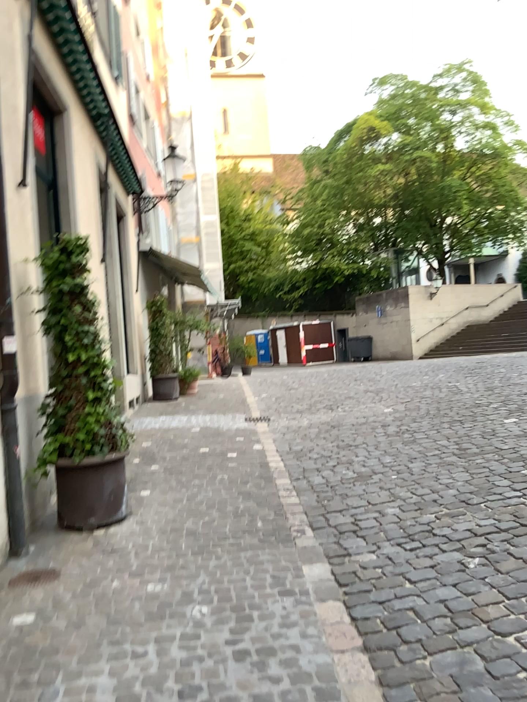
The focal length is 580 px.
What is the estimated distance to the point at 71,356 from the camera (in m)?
4.32

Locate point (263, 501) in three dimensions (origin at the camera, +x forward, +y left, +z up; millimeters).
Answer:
(4598, 8, -1206)

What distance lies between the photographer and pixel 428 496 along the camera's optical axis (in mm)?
4418

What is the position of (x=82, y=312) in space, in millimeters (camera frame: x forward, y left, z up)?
(4398, 1373, 274)

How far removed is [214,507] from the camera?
14.7 ft

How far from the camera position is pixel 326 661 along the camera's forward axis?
2.45m

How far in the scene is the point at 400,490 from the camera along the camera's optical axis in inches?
182

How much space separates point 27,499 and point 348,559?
243cm

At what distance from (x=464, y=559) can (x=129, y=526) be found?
2.27 meters

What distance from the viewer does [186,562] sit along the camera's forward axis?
351 centimetres

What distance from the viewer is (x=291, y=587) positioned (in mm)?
3125

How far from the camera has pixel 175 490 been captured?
194 inches

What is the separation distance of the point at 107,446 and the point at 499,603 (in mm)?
2818

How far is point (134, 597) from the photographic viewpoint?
121 inches

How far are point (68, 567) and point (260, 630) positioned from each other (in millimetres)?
1422

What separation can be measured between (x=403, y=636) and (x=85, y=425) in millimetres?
2639

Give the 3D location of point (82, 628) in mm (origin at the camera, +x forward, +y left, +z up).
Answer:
(2803, 875, -1341)
